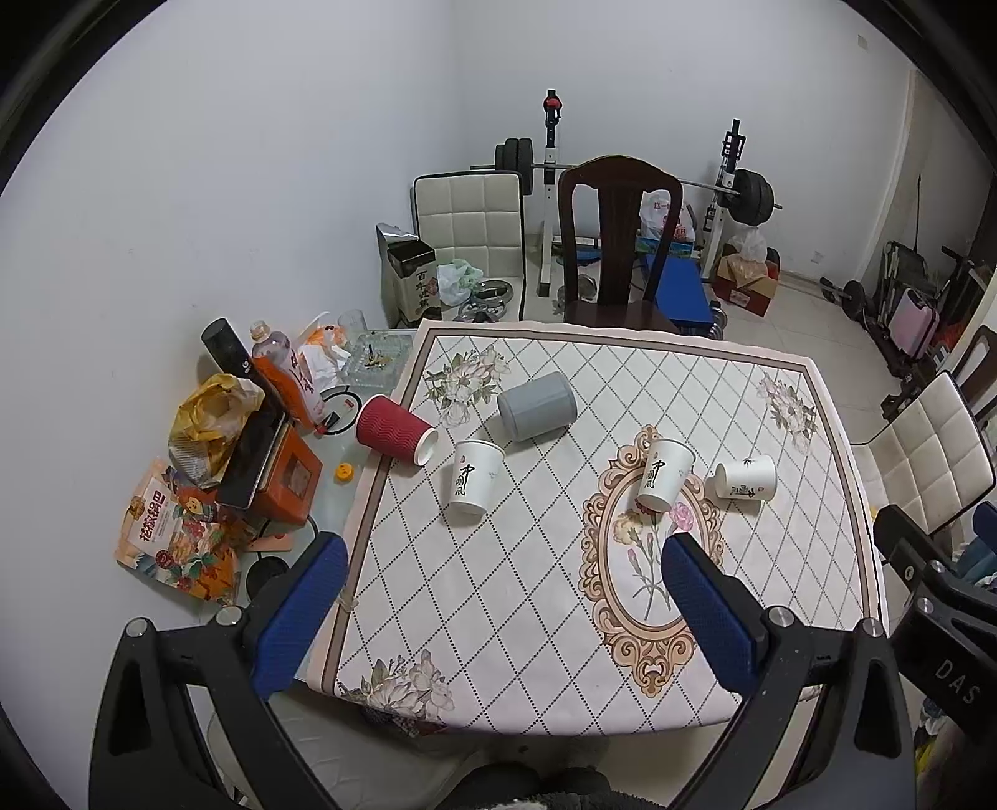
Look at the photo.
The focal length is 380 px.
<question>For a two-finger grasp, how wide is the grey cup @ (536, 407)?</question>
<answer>About 112 mm, judging by the image.</answer>
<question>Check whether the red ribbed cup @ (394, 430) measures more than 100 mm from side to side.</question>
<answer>Nope.</answer>
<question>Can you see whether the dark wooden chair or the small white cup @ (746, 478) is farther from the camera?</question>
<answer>It's the dark wooden chair.</answer>
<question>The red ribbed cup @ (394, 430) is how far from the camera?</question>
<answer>Roughly 549 mm from the viewpoint.</answer>
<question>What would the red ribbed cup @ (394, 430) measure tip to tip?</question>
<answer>It's about 128 mm long.</answer>
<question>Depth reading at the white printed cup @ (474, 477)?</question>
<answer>It's about 508 mm away.</answer>
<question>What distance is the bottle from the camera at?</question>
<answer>About 546 mm.</answer>
